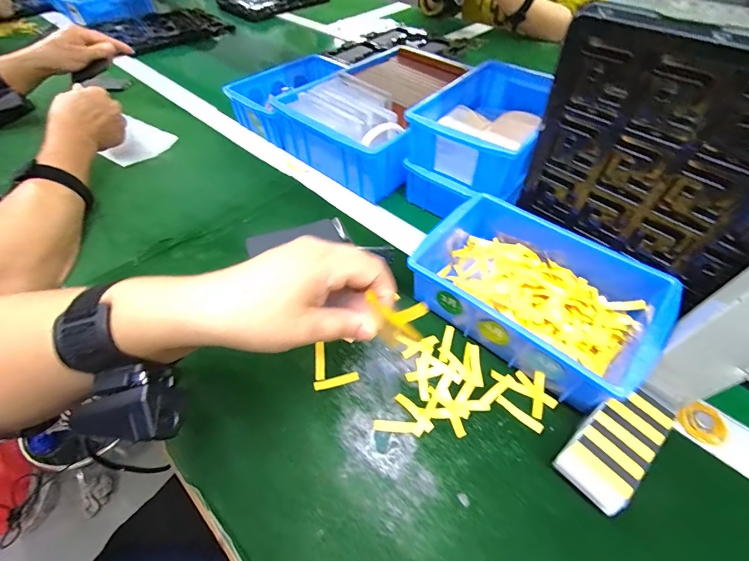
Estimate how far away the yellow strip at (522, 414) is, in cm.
29.0
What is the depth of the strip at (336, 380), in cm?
30.9
